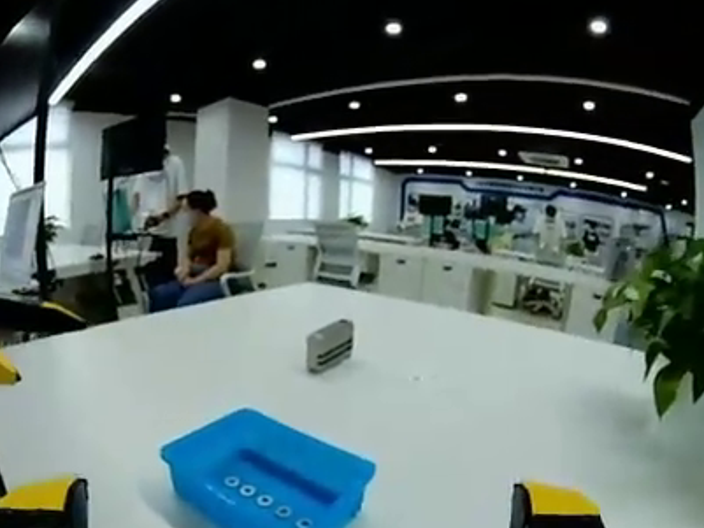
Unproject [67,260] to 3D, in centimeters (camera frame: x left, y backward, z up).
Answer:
(171.7, -178.8, 7.3)

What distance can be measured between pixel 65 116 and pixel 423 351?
14.540 ft

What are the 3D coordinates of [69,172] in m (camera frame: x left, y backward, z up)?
(3.048, -3.158, 1.134)

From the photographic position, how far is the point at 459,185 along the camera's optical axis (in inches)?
224.32

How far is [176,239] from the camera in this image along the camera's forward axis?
232.6cm

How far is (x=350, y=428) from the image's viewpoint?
44.0 cm

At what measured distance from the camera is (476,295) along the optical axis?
277.7cm

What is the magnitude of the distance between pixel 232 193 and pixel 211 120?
887mm

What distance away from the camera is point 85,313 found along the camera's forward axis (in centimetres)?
218.9

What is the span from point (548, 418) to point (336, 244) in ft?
8.735

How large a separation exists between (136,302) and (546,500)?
2.516 metres

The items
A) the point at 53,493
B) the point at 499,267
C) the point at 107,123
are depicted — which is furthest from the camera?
the point at 107,123

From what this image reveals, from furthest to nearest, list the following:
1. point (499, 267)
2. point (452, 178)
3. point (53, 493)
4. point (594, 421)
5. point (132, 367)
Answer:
point (452, 178) > point (499, 267) > point (132, 367) > point (594, 421) > point (53, 493)

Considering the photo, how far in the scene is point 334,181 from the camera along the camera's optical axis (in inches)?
238.86

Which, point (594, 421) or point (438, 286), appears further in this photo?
point (438, 286)

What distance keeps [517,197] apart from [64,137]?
6.097 m

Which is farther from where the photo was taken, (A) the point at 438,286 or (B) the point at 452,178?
(B) the point at 452,178

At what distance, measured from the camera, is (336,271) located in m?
3.096

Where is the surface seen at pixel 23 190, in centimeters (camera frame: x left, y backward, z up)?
(84.1, -68.0, 23.1)

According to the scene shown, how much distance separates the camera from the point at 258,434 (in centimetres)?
35.5

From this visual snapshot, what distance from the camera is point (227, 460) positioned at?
338mm

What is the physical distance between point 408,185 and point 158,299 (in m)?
4.725

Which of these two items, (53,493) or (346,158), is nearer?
(53,493)
